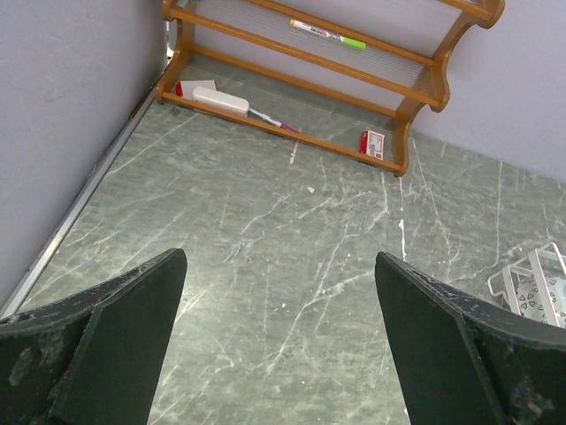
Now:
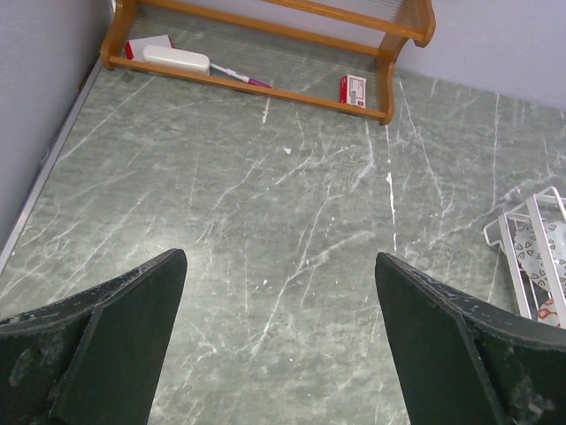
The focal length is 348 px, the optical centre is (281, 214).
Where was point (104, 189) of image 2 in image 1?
[145, 204]
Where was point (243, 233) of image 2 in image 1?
[266, 258]
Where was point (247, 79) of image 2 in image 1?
[279, 124]
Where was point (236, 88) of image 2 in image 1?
[269, 131]
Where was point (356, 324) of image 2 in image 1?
[366, 355]
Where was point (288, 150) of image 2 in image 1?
[312, 190]
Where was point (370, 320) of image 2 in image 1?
[379, 353]
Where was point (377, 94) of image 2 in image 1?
[393, 149]
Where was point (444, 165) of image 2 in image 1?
[452, 218]
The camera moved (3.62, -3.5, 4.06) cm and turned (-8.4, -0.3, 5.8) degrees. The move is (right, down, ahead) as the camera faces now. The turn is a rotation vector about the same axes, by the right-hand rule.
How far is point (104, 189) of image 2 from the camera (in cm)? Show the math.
Match in image 1: (145, 204)
Lens distortion: small
With the camera's turn undone = (145, 204) rotated by (8.4, 0.3, -5.8) degrees = (143, 166)
Shift in x = 143 - 104 = 39 px
Pixels from centre = 143 - 281 = -138 px
Depth = (focal length × move right - pixels from centre × move ahead) / shift = (348 × 3.62 - (-138) × 4.06) / 39 = (1259.76 - (-560.28)) / 39 = 1820.04 / 39 = 46.7 cm
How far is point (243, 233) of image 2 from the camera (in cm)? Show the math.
Match in image 1: (266, 258)
Lens distortion: small
With the camera's turn undone = (266, 258) rotated by (8.4, 0.3, -5.8) degrees = (270, 208)
Shift in x = 270 - 243 = 27 px
Pixels from centre = 270 - 281 = -11 px
Depth = (focal length × move right - pixels from centre × move ahead) / shift = (348 × 3.62 - (-11) × 4.06) / 27 = (1259.76 - (-44.66)) / 27 = 1304.42 / 27 = 48.3 cm
